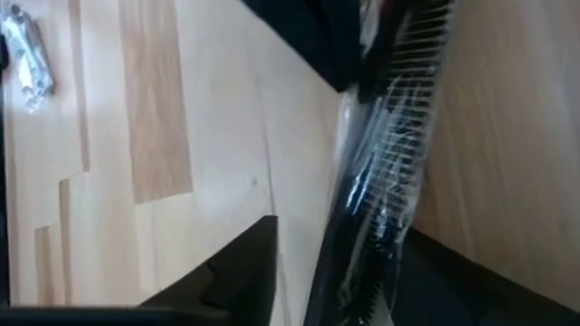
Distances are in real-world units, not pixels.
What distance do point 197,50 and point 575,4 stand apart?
0.385 ft

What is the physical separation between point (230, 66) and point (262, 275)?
0.265ft

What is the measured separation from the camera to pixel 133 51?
17.4cm

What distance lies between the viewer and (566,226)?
7.4cm

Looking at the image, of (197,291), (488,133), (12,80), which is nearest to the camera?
(197,291)

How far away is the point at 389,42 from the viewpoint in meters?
0.091

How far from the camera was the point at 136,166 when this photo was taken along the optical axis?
17.3 cm

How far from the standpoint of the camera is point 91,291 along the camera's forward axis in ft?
0.656

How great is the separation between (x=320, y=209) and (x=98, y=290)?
14.8 centimetres

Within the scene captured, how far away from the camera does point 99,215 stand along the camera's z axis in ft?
0.638

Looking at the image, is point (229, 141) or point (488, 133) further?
point (229, 141)

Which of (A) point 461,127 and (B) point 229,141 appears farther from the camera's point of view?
(B) point 229,141

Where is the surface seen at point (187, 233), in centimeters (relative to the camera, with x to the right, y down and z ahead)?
(-4.0, 2.8, 14.9)

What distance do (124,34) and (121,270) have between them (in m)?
0.112

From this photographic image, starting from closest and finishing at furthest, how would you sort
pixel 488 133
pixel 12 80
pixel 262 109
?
pixel 488 133
pixel 262 109
pixel 12 80

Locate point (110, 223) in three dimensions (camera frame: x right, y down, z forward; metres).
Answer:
(-0.089, 0.030, 0.188)

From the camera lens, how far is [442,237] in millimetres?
89

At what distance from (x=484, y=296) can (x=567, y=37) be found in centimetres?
5.4

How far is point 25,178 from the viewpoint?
26.1cm

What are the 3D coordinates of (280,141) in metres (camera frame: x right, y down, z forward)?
(-0.003, -0.007, 0.118)

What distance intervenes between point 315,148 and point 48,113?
0.204 m

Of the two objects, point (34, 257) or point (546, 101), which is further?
point (34, 257)

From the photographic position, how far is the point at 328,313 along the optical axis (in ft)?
0.312
